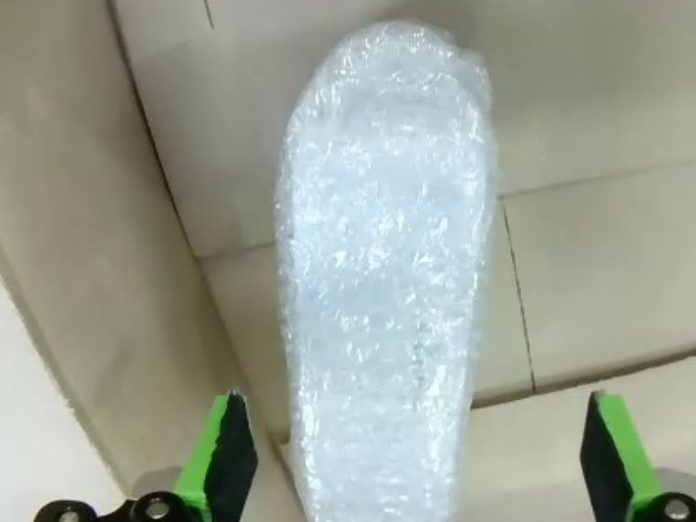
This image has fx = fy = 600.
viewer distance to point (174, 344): 20.9 cm
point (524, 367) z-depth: 25.1 cm
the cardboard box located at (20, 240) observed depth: 13.9 cm
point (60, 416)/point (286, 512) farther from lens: point (286, 512)
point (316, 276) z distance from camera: 14.6 cm
